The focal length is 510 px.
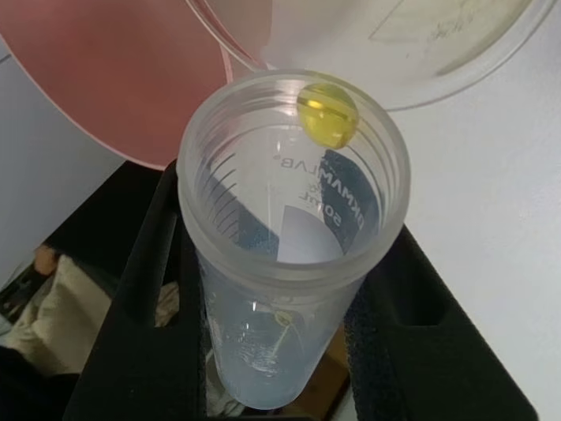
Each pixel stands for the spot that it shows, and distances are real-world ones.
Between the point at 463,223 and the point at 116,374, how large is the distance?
244 millimetres

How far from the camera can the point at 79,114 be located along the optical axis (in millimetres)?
259

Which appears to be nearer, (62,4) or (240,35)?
(240,35)

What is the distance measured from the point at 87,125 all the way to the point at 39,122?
275mm

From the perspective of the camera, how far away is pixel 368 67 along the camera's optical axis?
24.4 cm

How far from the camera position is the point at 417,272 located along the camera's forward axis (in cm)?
9.1

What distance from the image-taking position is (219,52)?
0.850 feet

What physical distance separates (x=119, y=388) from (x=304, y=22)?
0.216 metres

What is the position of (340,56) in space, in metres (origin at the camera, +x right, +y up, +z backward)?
(0.029, 0.075, -0.250)

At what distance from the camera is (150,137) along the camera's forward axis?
0.257m

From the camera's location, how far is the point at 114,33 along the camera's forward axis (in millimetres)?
266

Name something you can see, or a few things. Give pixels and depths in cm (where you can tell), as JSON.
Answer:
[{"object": "bowl", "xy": [94, 26], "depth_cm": 26.1}, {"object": "beaker", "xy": [434, 9]}]

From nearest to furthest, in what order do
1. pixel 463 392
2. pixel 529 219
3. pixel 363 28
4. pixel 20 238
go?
pixel 463 392
pixel 363 28
pixel 529 219
pixel 20 238

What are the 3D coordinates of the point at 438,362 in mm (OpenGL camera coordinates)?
(22, -21, -75)

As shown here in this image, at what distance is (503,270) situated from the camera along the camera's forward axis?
29.1 cm

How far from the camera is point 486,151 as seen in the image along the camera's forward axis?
0.243m

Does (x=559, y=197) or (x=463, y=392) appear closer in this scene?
(x=463, y=392)
